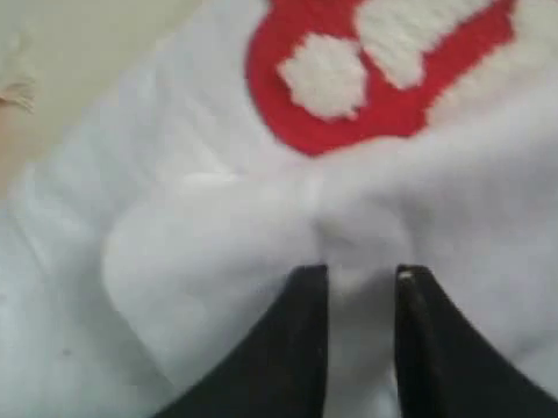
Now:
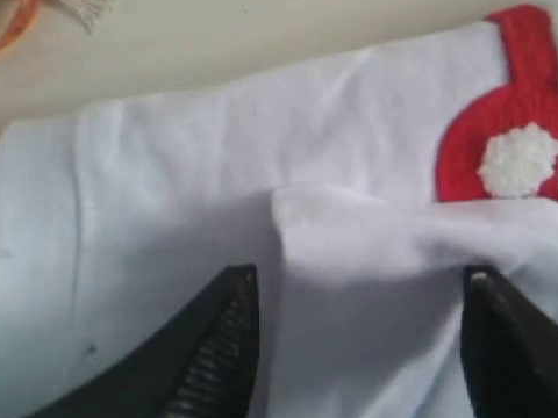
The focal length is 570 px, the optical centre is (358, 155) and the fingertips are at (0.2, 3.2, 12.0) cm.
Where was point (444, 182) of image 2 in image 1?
[270, 125]
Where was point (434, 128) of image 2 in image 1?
[233, 81]
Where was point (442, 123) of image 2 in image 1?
[237, 74]
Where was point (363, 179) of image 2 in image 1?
[206, 152]
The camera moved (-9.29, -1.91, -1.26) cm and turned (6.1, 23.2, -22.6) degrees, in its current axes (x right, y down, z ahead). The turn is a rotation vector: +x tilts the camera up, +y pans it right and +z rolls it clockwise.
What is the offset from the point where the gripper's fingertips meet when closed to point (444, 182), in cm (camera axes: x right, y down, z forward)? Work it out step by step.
Same point in image 1: (270, 125)
Lens distortion: small
Corrected for the turn = (270, 125) rotated by (-6.1, -23.2, 22.6) degrees = (20, 98)
Parallax in x = 20 − 444 = -424 px
Pixels from centre = 20 − 358 = -338 px
Depth = (focal length × move right − pixels from centre × move ahead) ÷ parallax = (570 × (-9.29) − (-338) × (-1.26)) ÷ (-424) = (-5295.3 − 425.88) ÷ (-424) = -5721.18 ÷ (-424) = 13.5 cm
Right of the camera = (x − centre x) × depth ÷ focal length = (444 − 358) × 13.5 ÷ 570 = 2.0 cm
Down from the camera = (y − centre y) × depth ÷ focal length = (182 − 155) × 13.5 ÷ 570 = 0.6 cm
From the fingertips = (right, down, depth) − fingertips = (2.0, 0.6, 13.5) − (0.2, 3.2, 12.0) = (1.8, -2.6, 1.5) cm
Between the fingers? no
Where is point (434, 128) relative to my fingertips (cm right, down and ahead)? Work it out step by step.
Same point in image 1: (233, 81)
Lens distortion: small
Corrected for the turn = (233, 81) rotated by (-6.1, -23.2, 22.6) degrees = (-2, 34)
Parallax in x = -2 − 434 = -436 px
Pixels from centre = -2 − 358 = -360 px
Depth = (focal length × move right − pixels from centre × move ahead) ÷ parallax = (570 × (-9.29) − (-360) × (-1.26)) ÷ (-436) = (-5295.3 − 453.6) ÷ (-436) = -5748.9 ÷ (-436) = 13.2 cm
Right of the camera = (x − centre x) × depth ÷ focal length = (434 − 358) × 13.2 ÷ 570 = 1.8 cm
Down from the camera = (y − centre y) × depth ÷ focal length = (128 − 155) × 13.2 ÷ 570 = -0.6 cm
From the fingertips = (right, down, depth) − fingertips = (1.8, -0.6, 13.2) − (0.2, 3.2, 12.0) = (1.6, -3.8, 1.2) cm
Between the fingers? no
